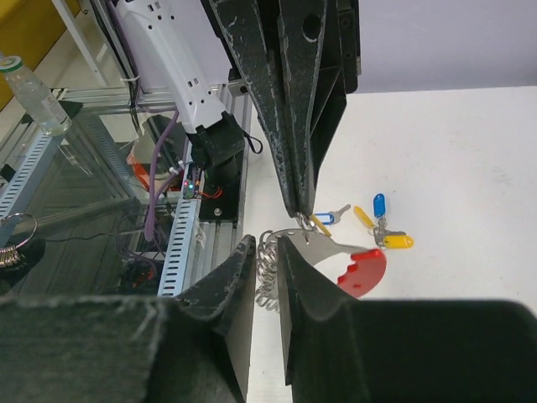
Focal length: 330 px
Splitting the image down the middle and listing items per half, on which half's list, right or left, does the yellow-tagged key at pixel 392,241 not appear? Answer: left
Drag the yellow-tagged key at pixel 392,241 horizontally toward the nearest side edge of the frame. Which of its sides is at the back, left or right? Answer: left
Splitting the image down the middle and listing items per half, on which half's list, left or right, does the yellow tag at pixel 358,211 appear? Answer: right
